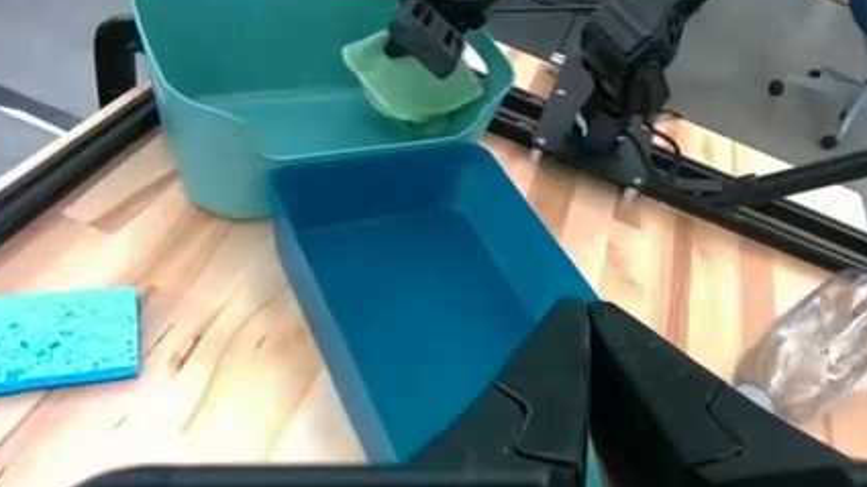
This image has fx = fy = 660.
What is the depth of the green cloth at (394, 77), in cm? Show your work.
Physical size: about 11.4 cm
Opposite edges: (343, 56), (463, 106)
Apparent size = sqrt((463 - 343)^2 + (106 - 56)^2) = 130 px
Distance from the camera = focal length * physical size / apparent size = 660 * 11.4 / 130 = 57.9 cm
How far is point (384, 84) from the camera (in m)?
0.579
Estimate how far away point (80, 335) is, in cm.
39.3
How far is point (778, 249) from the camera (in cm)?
71.0
